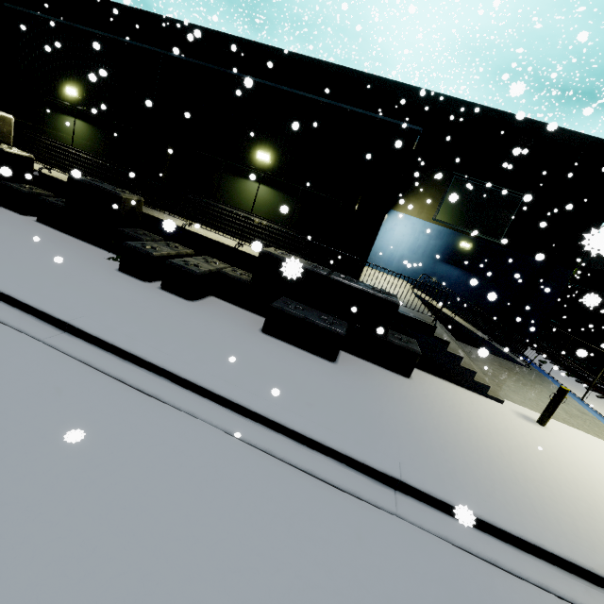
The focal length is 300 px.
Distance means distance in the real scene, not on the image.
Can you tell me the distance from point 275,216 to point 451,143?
1168cm

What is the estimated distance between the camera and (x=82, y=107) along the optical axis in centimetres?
1150

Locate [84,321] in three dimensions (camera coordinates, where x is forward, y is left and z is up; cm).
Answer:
(538, 387, -34)

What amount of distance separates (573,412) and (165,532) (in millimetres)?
13003

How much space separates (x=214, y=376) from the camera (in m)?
5.16

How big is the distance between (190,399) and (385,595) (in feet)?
11.2

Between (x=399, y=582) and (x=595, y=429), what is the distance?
10251 mm

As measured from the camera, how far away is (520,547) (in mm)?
4180

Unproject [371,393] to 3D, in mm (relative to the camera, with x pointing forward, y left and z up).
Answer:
(6531, -1500, -1970)

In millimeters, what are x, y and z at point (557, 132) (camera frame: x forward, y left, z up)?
(14180, -11986, 7954)

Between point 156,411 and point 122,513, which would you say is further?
point 156,411

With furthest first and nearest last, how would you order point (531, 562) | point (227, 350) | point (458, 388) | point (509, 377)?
point (509, 377), point (458, 388), point (227, 350), point (531, 562)

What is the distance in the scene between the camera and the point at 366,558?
11.3 feet

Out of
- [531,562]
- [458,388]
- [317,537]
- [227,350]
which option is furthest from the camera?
[458,388]

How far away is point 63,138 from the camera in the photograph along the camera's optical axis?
39.7 feet

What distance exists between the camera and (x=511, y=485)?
516 centimetres

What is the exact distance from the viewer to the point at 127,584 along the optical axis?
8.32ft

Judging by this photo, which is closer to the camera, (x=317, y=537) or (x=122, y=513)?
(x=122, y=513)

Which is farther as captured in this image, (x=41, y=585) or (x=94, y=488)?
(x=94, y=488)

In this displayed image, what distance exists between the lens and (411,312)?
919cm

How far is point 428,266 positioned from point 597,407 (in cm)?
945

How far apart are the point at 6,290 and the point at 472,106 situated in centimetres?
1895

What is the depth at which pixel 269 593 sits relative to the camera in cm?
282
